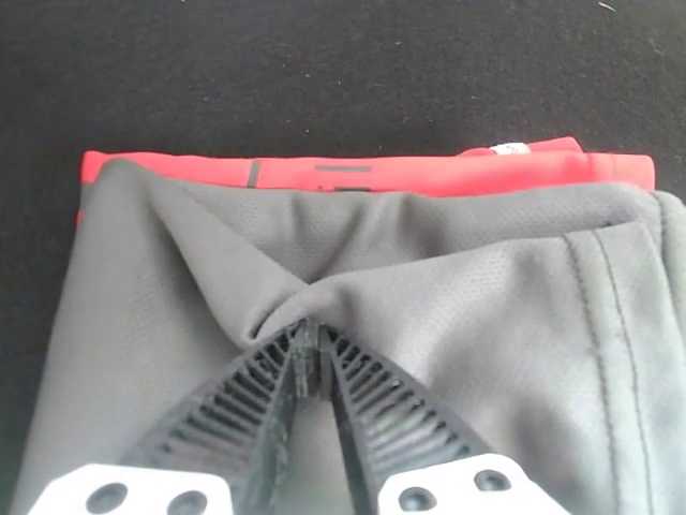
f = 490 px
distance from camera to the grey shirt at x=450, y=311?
I'd estimate 13.7 centimetres.
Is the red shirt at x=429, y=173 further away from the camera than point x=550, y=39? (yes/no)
No.
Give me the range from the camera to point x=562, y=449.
Estimated at 13.0 centimetres.
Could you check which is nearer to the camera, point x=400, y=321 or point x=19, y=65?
Pretty sure it's point x=400, y=321.
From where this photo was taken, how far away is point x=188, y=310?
The camera is 14.0 centimetres from point x=188, y=310.
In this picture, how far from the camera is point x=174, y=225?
Around 14.1 centimetres.
